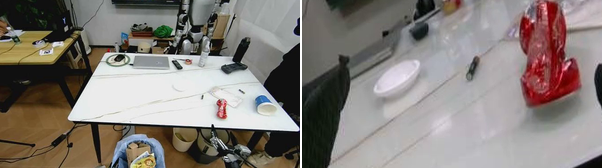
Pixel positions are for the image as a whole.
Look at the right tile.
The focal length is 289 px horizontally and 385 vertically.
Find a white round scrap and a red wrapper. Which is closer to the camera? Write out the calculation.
White round scrap: at (396, 77), depth: about 55.2 cm
Red wrapper: at (547, 52), depth: about 29.5 cm
Compare the depths: 29.5 < 55.2
Closer to the camera: red wrapper
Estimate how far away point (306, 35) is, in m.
2.60
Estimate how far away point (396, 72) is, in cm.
55.7
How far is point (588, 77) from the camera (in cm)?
29.6
